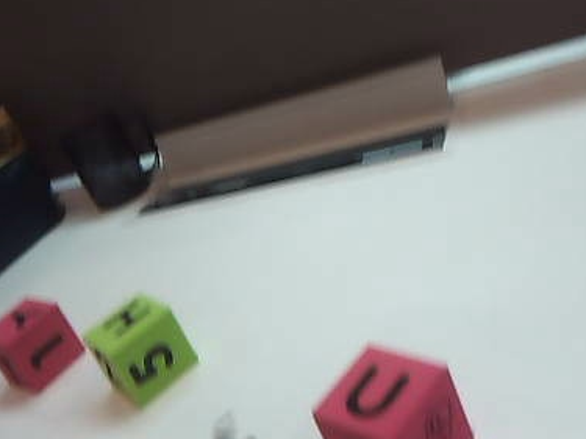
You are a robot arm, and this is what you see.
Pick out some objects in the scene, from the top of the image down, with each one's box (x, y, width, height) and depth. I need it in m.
1. black round object: [61, 114, 95, 95], 0.866 m
2. green cube: [83, 295, 115, 111], 0.492 m

